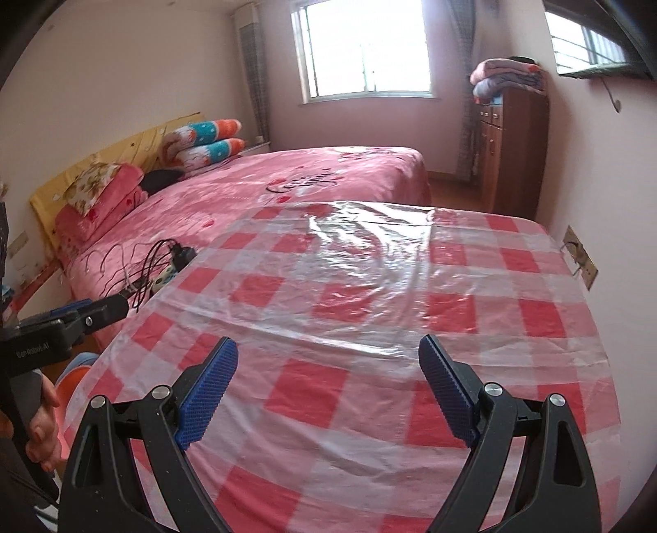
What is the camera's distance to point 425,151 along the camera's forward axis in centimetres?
219.3

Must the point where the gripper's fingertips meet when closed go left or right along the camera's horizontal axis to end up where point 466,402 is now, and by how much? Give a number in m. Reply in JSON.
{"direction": "right", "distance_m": 0.043}

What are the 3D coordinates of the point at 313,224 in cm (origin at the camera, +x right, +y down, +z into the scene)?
(-2.9, -8.0, 42.5)

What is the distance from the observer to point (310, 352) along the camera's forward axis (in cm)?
21.9

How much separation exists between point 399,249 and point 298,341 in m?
0.187

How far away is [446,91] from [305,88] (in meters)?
1.515

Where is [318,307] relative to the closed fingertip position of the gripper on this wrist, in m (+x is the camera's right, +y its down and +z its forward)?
(-0.014, 0.001, 0.136)

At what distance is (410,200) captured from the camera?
1132 mm

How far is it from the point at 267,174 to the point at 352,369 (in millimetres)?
1196

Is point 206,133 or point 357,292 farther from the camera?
point 206,133

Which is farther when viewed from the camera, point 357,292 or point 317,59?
point 317,59

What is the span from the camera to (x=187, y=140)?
1.533 metres

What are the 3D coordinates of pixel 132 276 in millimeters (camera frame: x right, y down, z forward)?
(-587, 15, 577)

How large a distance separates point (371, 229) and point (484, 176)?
172.0 centimetres

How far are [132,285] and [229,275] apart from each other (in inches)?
18.01

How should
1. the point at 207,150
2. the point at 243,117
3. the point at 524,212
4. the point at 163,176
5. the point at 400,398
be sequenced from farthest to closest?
the point at 243,117 → the point at 207,150 → the point at 163,176 → the point at 524,212 → the point at 400,398

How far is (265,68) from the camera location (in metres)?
2.180

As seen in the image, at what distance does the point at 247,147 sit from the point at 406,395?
2.876 metres

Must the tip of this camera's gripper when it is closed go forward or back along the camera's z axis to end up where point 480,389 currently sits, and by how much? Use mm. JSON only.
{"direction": "back", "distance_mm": 61}

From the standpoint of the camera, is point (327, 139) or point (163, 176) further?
point (327, 139)

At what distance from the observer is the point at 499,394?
6.2cm

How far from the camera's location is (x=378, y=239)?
0.359 m

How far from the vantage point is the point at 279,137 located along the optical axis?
269.7 centimetres

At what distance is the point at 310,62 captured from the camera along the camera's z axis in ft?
6.850

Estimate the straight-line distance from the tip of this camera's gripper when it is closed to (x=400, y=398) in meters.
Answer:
0.090

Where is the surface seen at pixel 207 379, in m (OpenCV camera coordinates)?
(-0.046, 0.040, 0.080)

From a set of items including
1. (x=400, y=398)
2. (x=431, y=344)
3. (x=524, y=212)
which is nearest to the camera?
(x=431, y=344)
